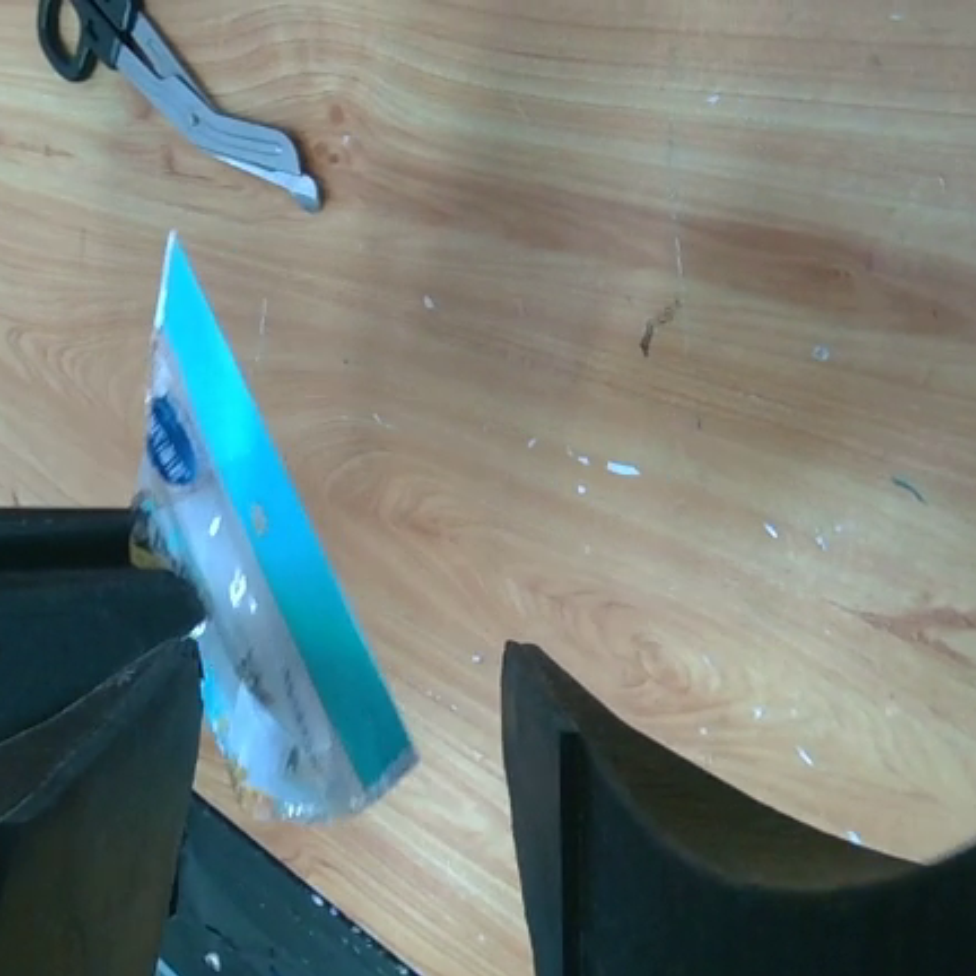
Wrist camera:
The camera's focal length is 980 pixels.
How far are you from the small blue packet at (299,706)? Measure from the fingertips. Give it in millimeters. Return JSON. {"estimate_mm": 13}
